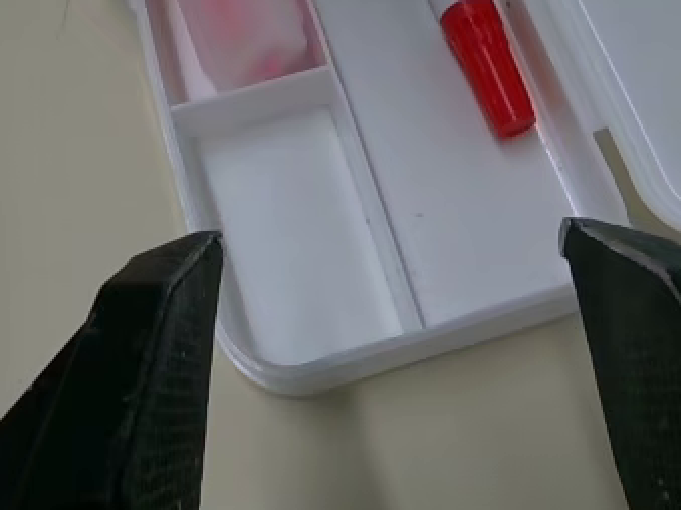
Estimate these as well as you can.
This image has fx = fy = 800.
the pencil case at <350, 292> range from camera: 16.9 cm
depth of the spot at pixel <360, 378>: 16.3 cm
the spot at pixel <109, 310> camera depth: 7.8 cm
